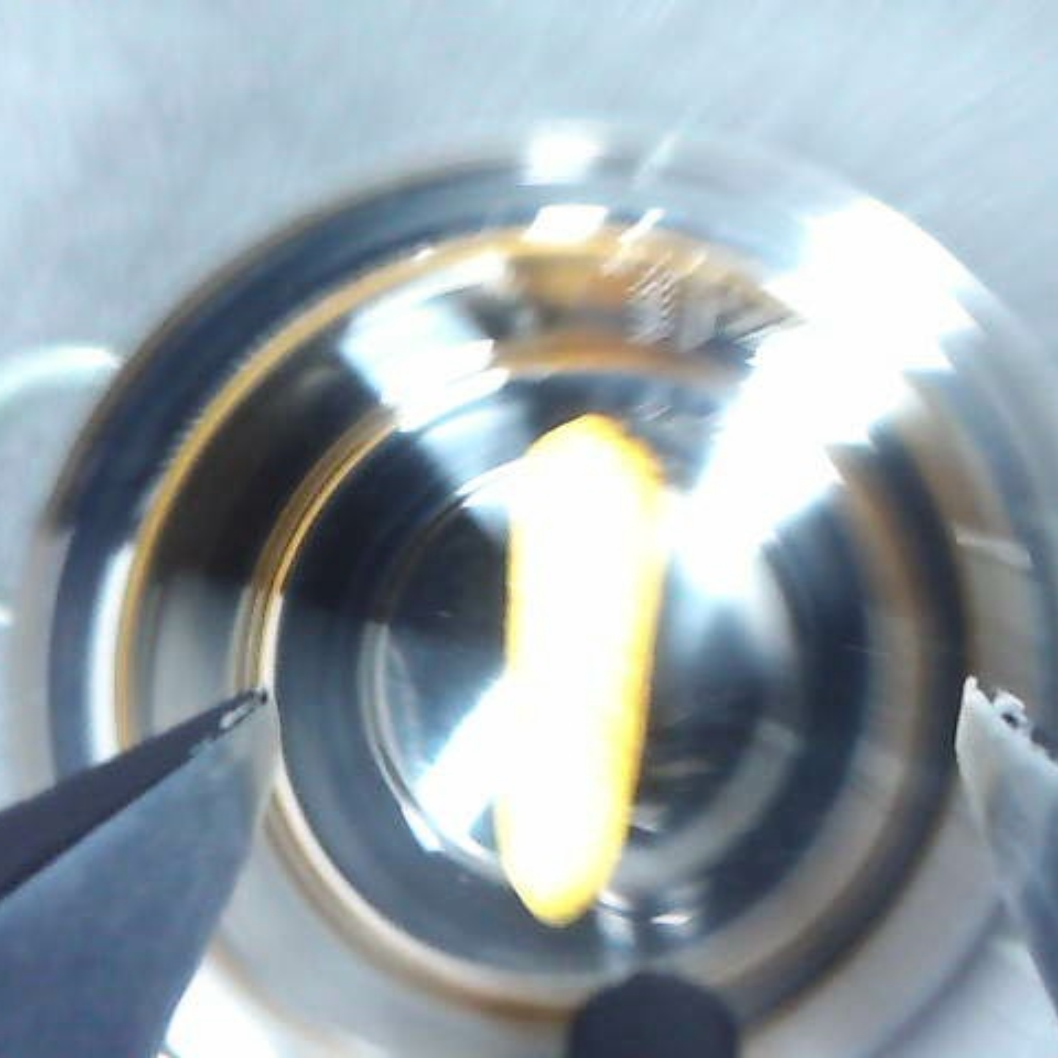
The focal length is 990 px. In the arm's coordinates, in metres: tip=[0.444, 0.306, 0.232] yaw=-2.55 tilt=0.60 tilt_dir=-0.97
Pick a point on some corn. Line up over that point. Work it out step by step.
Corn: at (578, 662)
Going straight down, the gripper lands at: (637, 738)
Offset right in the picture ≈ -0.017 m
Offset up in the picture ≈ 0.018 m
Picture right, in the arm's axes = (cos(yaw), sin(yaw)) = (cos(-2.55), sin(-2.55)) = (-0.830, -0.558)
Picture up, in the arm's axes = (-sin(yaw), cos(yaw)) = (0.558, -0.830)
Move = offset right × picture right + offset up × picture up = -0.017 × (-0.830, -0.558) + 0.018 × (0.558, -0.830) = (0.024, -0.005) m
Target = tip + move = (0.444, 0.306) + (0.024, -0.005) = (0.468, 0.301) m
Distance to move = √(0.024² + (-0.005)²) = 0.025 m
Lined up before moving (within 0.02 m)? 0.025 ≥ 0.02, so no
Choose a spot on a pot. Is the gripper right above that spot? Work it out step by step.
Pot: at (765, 585)
Going straight down, the gripper lands at: (637, 738)
Offset right in the picture ≈ 0.040 m
Offset up in the picture ≈ 0.048 m
Picture right, in the arm's axes = (cos(yaw), sin(yaw)) = (cos(-2.55), sin(-2.55)) = (-0.830, -0.558)
Picture up, in the arm's axes = (-sin(yaw), cos(yaw)) = (0.558, -0.830)
Move = offset right × picture right + offset up × picture up = 0.040 × (-0.830, -0.558) + 0.048 × (0.558, -0.830) = (-0.006, -0.062) m
Target = tip + move = (0.444, 0.306) + (-0.006, -0.062) = (0.438, 0.244) m
Distance to move = √((-0.006)² + (-0.062)²) = 0.062 m
Lined up (within 0.02 m)? 0.062 ≥ 0.02, so no
